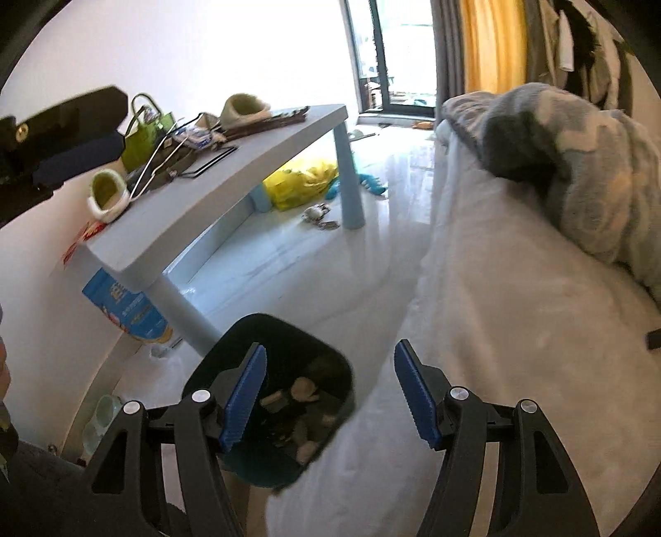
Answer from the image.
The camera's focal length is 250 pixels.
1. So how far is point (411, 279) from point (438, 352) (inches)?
24.5
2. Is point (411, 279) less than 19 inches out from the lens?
no
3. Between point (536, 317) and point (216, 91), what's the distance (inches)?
44.7
